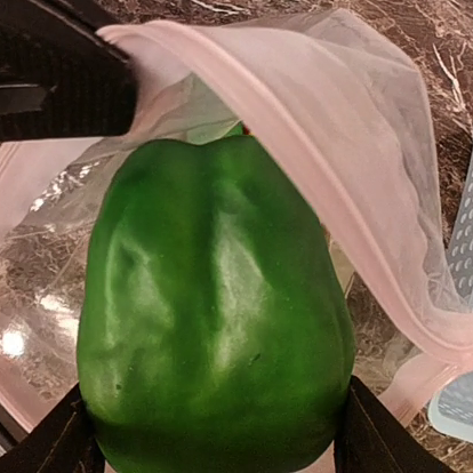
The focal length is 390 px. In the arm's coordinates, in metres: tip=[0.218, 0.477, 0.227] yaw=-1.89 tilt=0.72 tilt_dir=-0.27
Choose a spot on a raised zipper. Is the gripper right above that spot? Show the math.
Raised zipper: at (291, 139)
Where the gripper would land: (220, 398)
Error right in the picture ≈ 0.011 m
Error up in the picture ≈ 0.045 m
Picture right, in the arm's axes = (cos(yaw), sin(yaw)) = (cos(-1.89), sin(-1.89)) = (-0.314, -0.949)
Picture up, in the arm's axes = (-sin(yaw), cos(yaw)) = (0.949, -0.314)
Move = error right × picture right + error up × picture up = 0.011 × (-0.314, -0.949) + 0.045 × (0.949, -0.314) = (0.039, -0.025) m
Target = tip + move = (0.218, 0.477) + (0.039, -0.025) = (0.257, 0.452) m
Length of the move = √(0.039² + (-0.025)²) = 0.046 m
Lined up (within 0.02 m)? 0.046 ≥ 0.02, so no
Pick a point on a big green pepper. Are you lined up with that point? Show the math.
Big green pepper: at (213, 303)
Where the gripper would land: (220, 398)
Error right in the picture ≈ 0.000 m
Error up in the picture ≈ 0.026 m
Picture right, in the arm's axes = (cos(yaw), sin(yaw)) = (cos(-1.89), sin(-1.89)) = (-0.314, -0.949)
Picture up, in the arm's axes = (-sin(yaw), cos(yaw)) = (0.949, -0.314)
Move = error right × picture right + error up × picture up = 0.000 × (-0.314, -0.949) + 0.026 × (0.949, -0.314) = (0.025, -0.008) m
Target = tip + move = (0.218, 0.477) + (0.025, -0.008) = (0.243, 0.469) m
Length of the move = √(0.025² + (-0.008)²) = 0.026 m
Lined up (within 0.02 m)? 0.026 ≥ 0.02, so no
